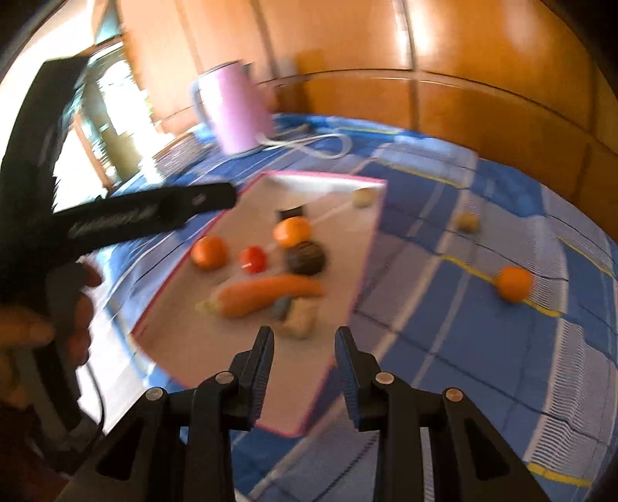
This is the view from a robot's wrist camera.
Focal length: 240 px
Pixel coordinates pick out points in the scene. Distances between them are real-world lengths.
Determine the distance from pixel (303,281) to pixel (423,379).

0.132 m.

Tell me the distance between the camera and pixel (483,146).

0.317 m.

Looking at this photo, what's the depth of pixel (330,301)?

0.208 m.

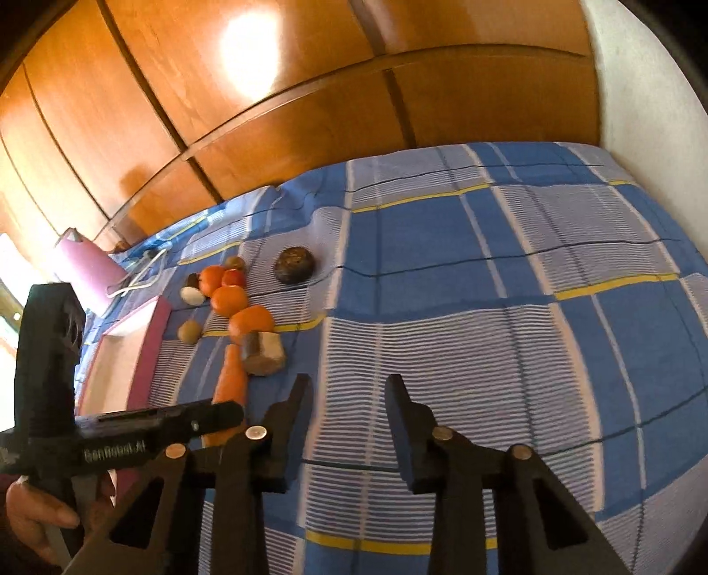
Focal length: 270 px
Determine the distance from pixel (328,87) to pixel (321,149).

0.110 m.

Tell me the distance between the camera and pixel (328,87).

0.308 m.

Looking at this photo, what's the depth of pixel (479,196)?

0.248 m.

